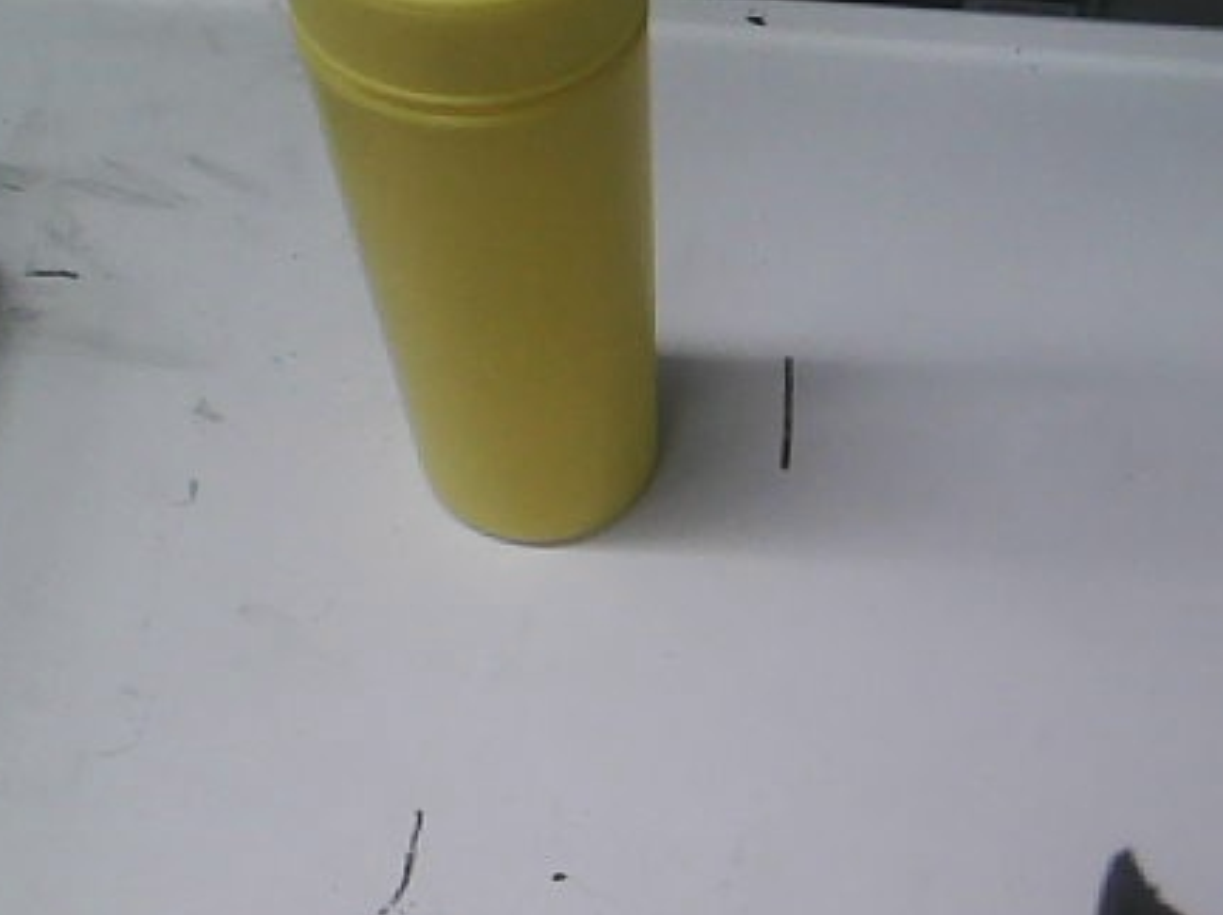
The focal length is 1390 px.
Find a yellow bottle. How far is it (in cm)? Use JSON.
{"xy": [484, 114], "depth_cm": 23.4}
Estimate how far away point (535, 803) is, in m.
0.329
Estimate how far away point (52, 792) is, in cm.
32.3
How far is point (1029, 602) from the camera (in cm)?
36.2
